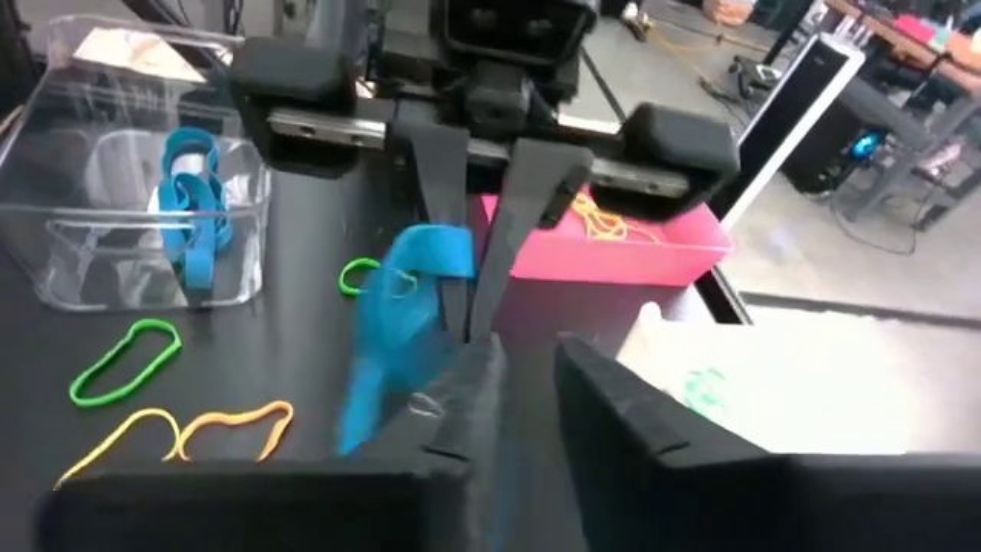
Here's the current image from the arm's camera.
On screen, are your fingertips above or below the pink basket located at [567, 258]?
below
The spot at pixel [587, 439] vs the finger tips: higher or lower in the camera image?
lower
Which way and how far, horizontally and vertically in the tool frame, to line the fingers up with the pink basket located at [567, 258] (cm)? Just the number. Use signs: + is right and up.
[6.6, -10.4]
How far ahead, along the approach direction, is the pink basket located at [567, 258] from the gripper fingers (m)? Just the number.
0.368
